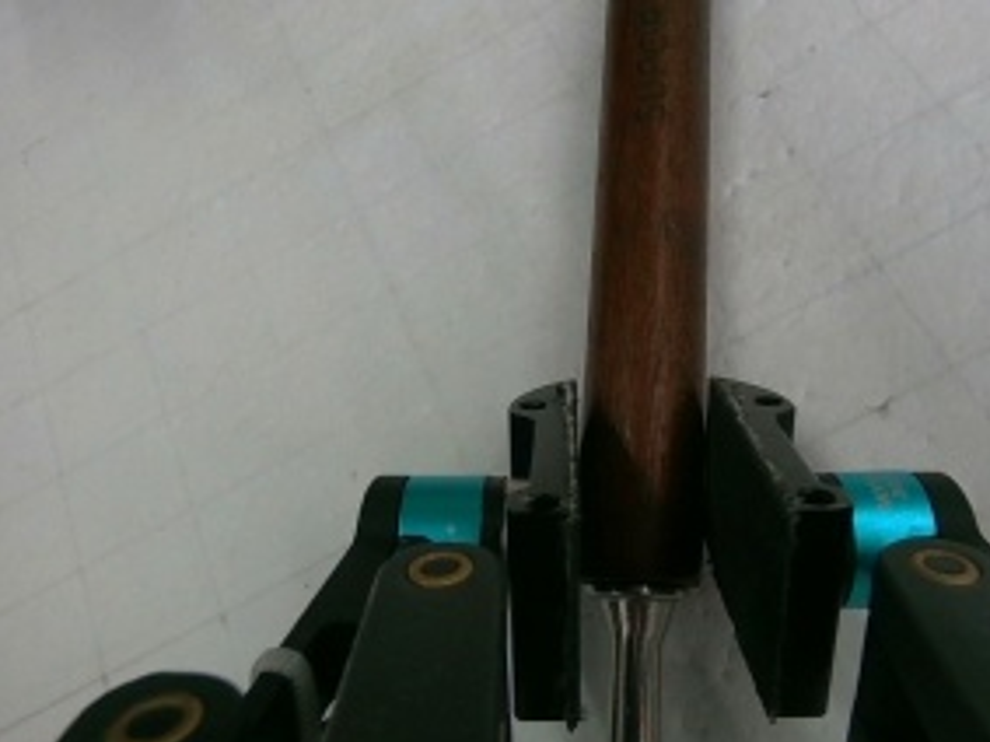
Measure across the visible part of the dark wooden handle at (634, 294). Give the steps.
True size ≈ 1.4 cm
Endpoints: (593, 294), (705, 296)
Size in pixels = √((705 − 593)² + (296 − 294)²) = 112 px
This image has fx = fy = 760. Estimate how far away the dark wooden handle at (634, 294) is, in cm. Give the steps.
Depth = focal length × true size ÷ size in pixels = 760 × 1.4 ÷ 112 = 9.5 cm
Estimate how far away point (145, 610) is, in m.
0.13
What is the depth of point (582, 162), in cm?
13.4
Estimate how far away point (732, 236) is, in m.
0.12
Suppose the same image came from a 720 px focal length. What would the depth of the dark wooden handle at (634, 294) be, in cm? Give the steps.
Depth = focal length × true size ÷ size in pixels = 720 × 1.4 ÷ 112 = 9.0 cm
